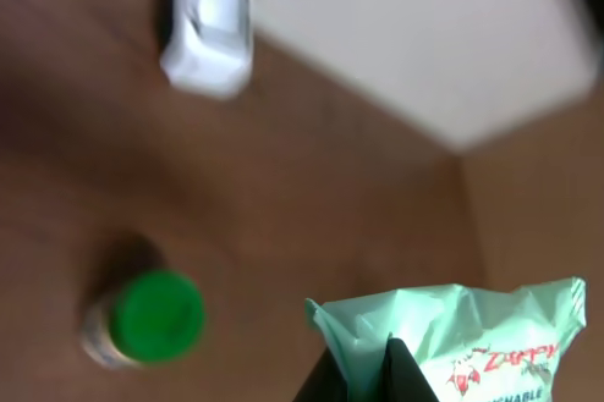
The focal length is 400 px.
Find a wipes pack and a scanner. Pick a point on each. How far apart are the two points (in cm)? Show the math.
Wipes pack: pixel (478, 365), depth ≈ 10.9 cm
Scanner: pixel (207, 44), depth ≈ 42.8 cm
Offset in the image plane ≈ 30.4 cm
Depth offset = 42.8 - 10.9 = 31.9 cm
Distance = sqrt(offset in the image plane^2 + depth offset^2) = sqrt(30.4^2 + 31.9^2) = 44.1 cm
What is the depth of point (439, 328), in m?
0.104
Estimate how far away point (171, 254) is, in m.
0.402
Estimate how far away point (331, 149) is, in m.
0.669
